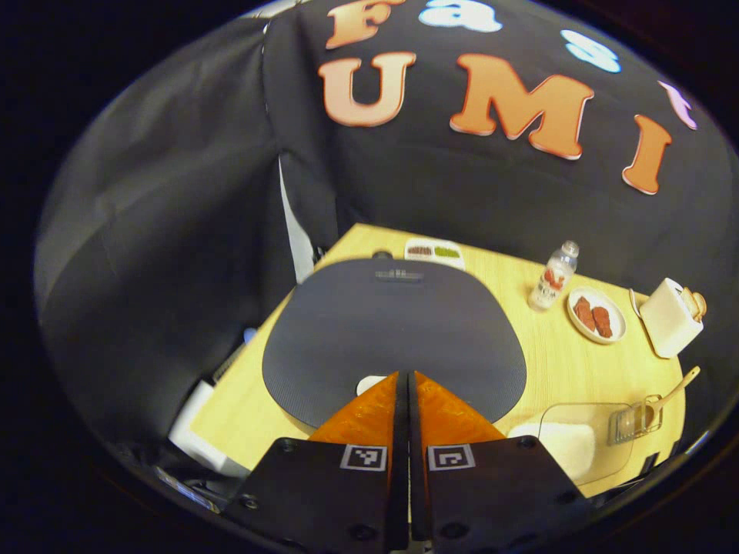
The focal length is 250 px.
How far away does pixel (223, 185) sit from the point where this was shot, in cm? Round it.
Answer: It's roughly 69 cm from the lens.
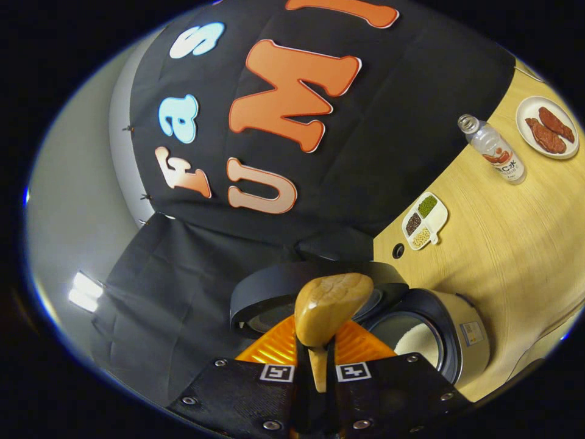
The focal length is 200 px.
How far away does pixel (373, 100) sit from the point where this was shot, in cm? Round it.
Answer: It's roughly 38 cm from the lens.
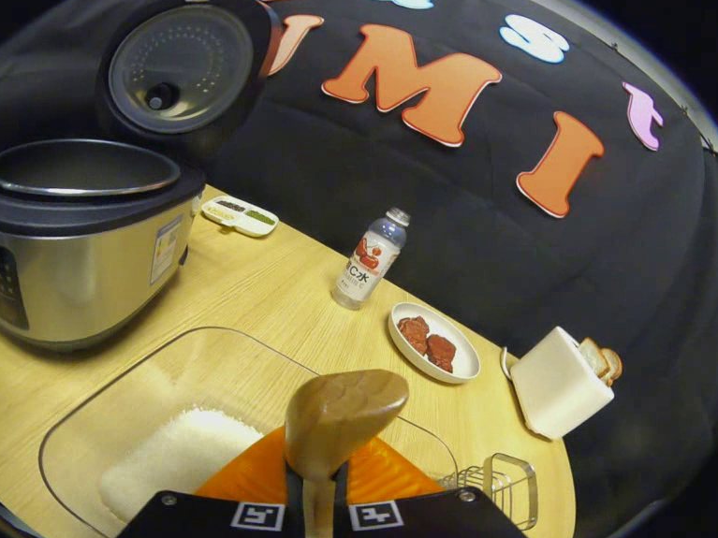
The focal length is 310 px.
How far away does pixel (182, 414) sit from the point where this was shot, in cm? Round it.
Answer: It's roughly 19 cm from the lens.
